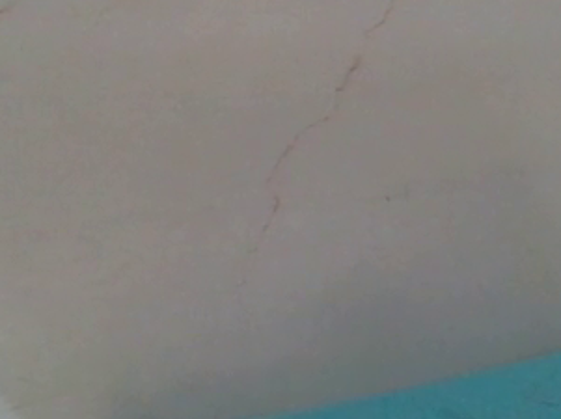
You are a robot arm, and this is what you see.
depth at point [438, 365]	10.3 in.
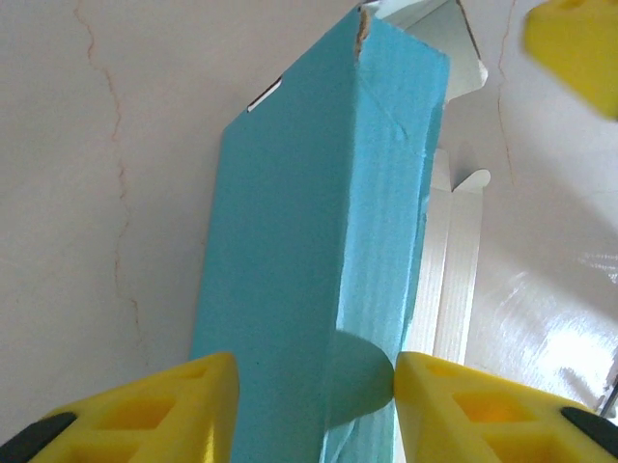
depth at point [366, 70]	3.2 in.
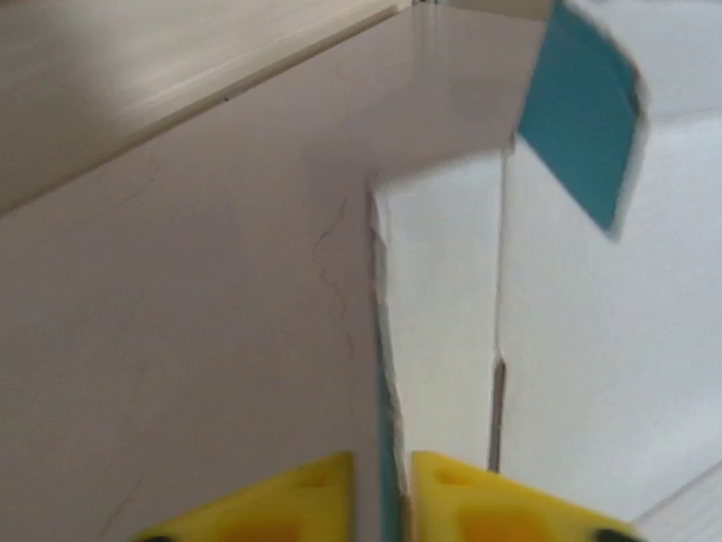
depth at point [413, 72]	21.8 in.
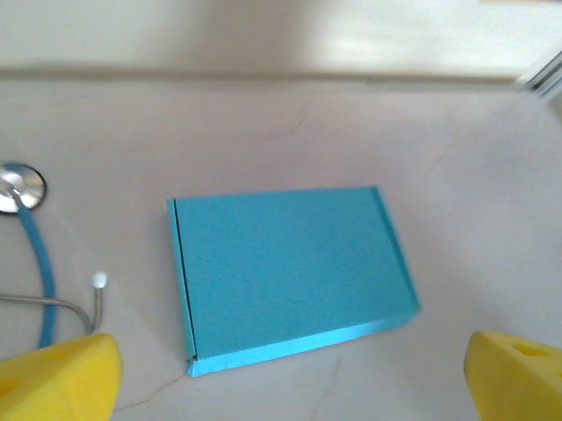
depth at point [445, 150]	19.3 in.
